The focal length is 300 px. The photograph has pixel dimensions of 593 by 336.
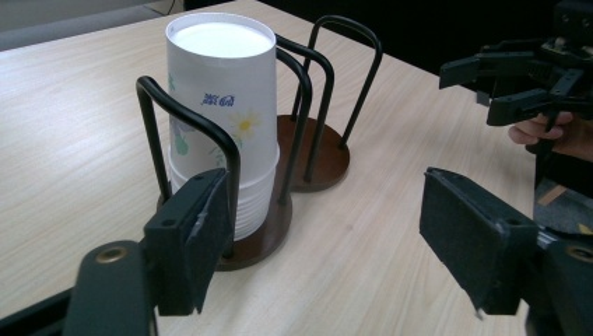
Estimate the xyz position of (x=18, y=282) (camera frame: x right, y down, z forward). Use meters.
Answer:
(-0.178, 0.073, 0.193)

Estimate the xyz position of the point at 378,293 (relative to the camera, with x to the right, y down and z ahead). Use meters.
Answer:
(0.061, 0.094, 0.227)

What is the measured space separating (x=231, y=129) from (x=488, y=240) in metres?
0.12

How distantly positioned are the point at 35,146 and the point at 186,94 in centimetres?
21.7

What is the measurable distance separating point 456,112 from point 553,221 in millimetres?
1185

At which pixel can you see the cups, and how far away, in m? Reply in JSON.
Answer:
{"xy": [218, 105], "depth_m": 0.147}

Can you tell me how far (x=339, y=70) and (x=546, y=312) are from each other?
1.491ft

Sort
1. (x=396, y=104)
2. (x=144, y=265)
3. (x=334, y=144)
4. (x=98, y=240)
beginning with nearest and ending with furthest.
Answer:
1. (x=144, y=265)
2. (x=98, y=240)
3. (x=334, y=144)
4. (x=396, y=104)

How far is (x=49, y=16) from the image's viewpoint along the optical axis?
3.969 ft

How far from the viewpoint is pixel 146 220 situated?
23.7 cm

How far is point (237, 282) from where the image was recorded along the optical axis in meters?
0.21

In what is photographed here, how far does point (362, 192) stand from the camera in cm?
29.8

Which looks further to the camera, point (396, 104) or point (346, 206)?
point (396, 104)

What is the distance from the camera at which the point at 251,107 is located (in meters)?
0.15

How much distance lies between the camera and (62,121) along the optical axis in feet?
0.97

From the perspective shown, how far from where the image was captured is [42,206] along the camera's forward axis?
0.23m

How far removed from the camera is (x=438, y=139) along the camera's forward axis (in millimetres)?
387

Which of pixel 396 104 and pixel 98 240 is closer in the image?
pixel 98 240
